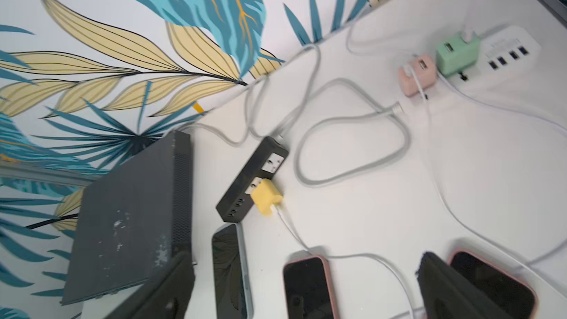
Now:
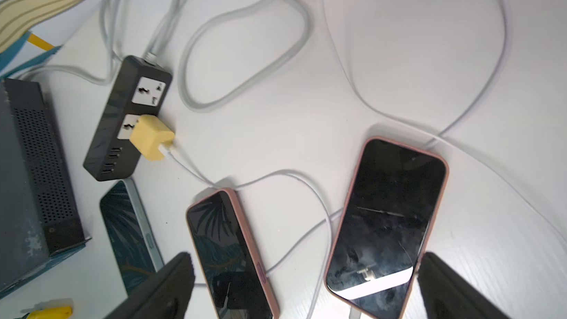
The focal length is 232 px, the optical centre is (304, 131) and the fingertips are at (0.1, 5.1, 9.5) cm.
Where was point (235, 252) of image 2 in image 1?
[322, 318]
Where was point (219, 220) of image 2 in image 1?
[311, 283]
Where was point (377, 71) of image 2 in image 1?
[467, 193]
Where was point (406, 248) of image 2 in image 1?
out of view
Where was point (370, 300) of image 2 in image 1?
out of view
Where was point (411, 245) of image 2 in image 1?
out of view
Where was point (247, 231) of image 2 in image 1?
[333, 300]
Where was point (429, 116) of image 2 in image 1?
[518, 245]
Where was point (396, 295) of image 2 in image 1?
out of view
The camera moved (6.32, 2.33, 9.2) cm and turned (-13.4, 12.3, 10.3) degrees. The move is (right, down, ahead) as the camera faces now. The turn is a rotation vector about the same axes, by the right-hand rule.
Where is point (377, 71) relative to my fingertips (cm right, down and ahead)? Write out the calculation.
Match in image 1: (467, 193)
Lens distortion: small, but non-square pixels can throw off triangulation
Depth: about 23.1 cm
Right of the camera: about 7.3 cm
Down from the camera: about -5.6 cm
From the fingertips = (right, down, depth) - fingertips = (7.3, -5.6, 23.1) - (0.1, 5.1, 9.5) = (7.2, -10.7, 13.6) cm
Would the fingertips close on that exact spot? no
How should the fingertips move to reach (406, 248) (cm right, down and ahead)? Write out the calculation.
Match in image 1: out of view, so can't triangulate
Depth: about 20.6 cm
Right of the camera: about 9.1 cm
Down from the camera: about 9.7 cm
From the fingertips = (right, down, depth) - fingertips = (9.1, 9.7, 20.6) - (0.1, 5.1, 9.5) = (9.0, 4.6, 11.1) cm
Would the fingertips close on that exact spot? no
